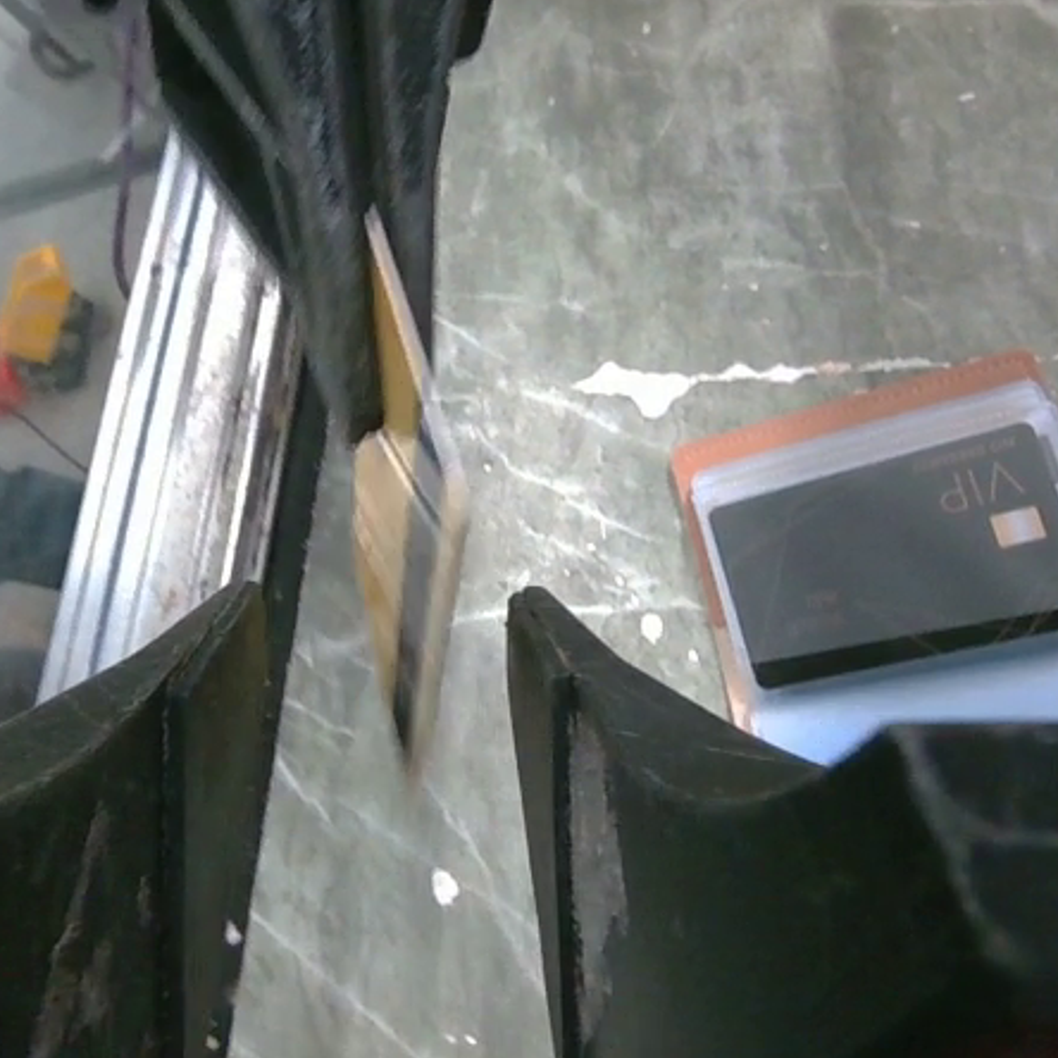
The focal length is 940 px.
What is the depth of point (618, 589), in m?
0.303
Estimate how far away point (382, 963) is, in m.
0.301
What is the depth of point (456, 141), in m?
0.389
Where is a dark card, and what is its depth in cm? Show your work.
Pixel: (930, 554)
Opposite edges: (875, 465), (928, 656)
Span in the image = sqrt((928 - 875)**2 + (656 - 465)**2) = 198 px
Actual span ~ 5.2 cm
Distance from the camera = focal length * actual span / span in the image = 940 * 5.2 / 198 = 24.7 cm
